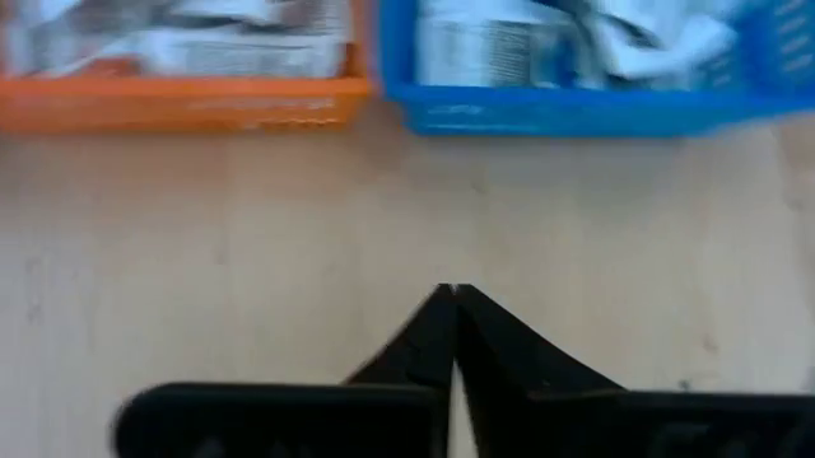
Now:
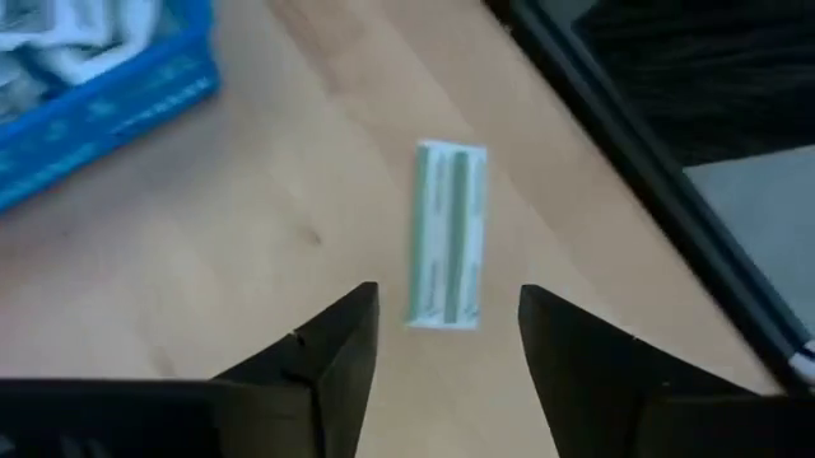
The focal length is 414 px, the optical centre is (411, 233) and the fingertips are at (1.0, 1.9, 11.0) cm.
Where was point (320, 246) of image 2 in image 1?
[713, 354]
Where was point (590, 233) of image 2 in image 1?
out of view
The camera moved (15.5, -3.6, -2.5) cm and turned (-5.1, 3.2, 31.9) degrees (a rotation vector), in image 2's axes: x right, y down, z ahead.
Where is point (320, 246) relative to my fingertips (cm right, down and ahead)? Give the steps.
Match in image 1: (713, 354)
Lens distortion: small
With the camera's turn undone = (713, 354) rotated by (5.1, -3.2, -31.9) degrees = (686, 150)
Shift in x = 686 - 320 = 366 px
Pixels from centre = 686 - 411 = 275 px
Depth = (focal length · move right - pixels from centre · move ahead) / shift = (414 · 15.5 - 275 · (-2.5)) / 366 = (6417 - (-687.5)) / 366 = 7104.5 / 366 = 19.4 cm
Right of the camera = (x - centre x) · depth / focal length = (320 - 411) · 19.4 / 414 = -4.3 cm
Down from the camera = (y - centre y) · depth / focal length = (246 - 233) · 19.4 / 414 = 0.6 cm
From the fingertips = (right, down, depth) - fingertips = (-4.3, 0.6, 19.4) - (1.0, 1.9, 11.0) = (-5.3, -1.3, 8.4) cm
If I closed now, would that point be between the fingertips? no
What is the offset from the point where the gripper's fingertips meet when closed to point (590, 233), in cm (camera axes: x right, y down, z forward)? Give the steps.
Match in image 1: out of view, so can't triangulate
Depth by eye ≈ 23.3 cm
Right of the camera = (x - centre x) · depth / focal length = (590 - 411) · 23.3 / 414 = 10.1 cm
Down from the camera = (y - centre y) · depth / focal length = (233 - 233) · 23.3 / 414 = 0.0 cm
From the fingertips = (right, down, depth) - fingertips = (10.1, 0.0, 23.3) - (1.0, 1.9, 11.0) = (9.1, -1.9, 12.3) cm
If I closed now, would that point be between the fingertips? no
